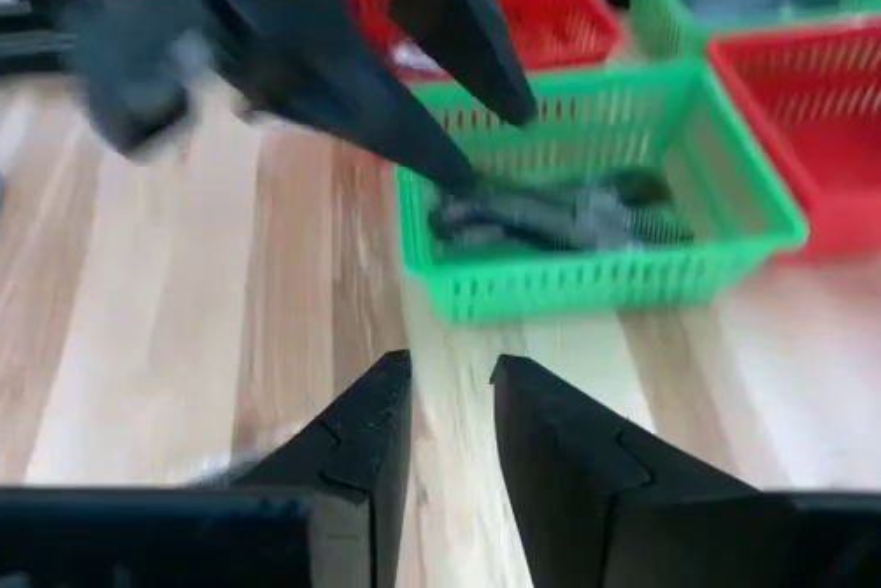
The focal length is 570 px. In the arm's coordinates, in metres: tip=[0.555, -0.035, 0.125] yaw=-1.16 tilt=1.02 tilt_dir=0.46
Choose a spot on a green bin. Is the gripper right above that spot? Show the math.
Green bin: pixel (634, 114)
Spot straight below the gripper: (454, 539)
Gap right in the image ≈ 0.103 m
Gap up in the image ≈ 0.189 m
Image right, in the arm's axes = (cos(yaw), sin(yaw)) = (cos(-1.16), sin(-1.16)) = (0.399, -0.917)
Image up, in the arm's axes = (-sin(yaw), cos(yaw)) = (0.917, 0.399)
Move = gap right * image right + gap up * image up = 0.103 * (0.399, -0.917) + 0.189 * (0.917, 0.399) = (0.214, -0.019) m
Goal = tip + move = (0.555, -0.035) + (0.214, -0.019) = (0.769, -0.054) m
Distance to move = sqrt(0.214^2 + (-0.019)^2) = 0.215 m
Lined up (within 0.02 m)? 0.215 >= 0.02, so no
